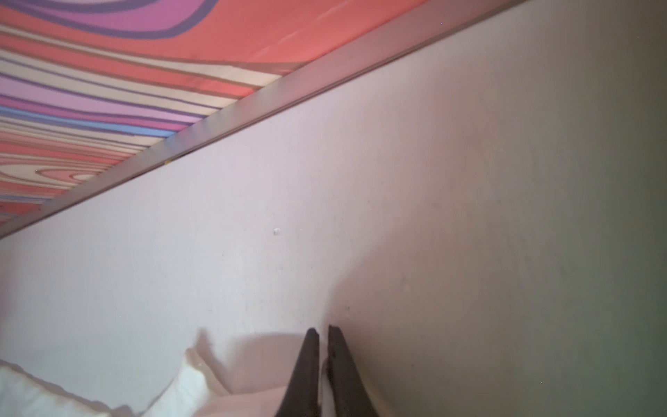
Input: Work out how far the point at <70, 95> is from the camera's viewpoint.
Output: ~164 millimeters
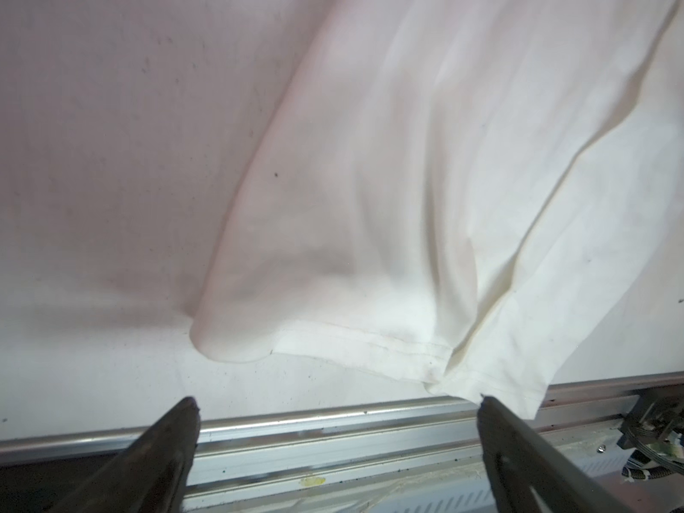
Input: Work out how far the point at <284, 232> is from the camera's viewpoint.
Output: ~115 millimeters
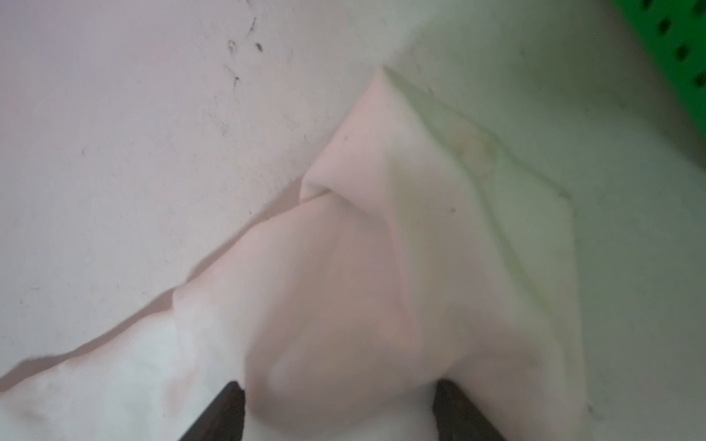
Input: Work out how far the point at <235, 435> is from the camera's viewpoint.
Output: ~82 millimeters
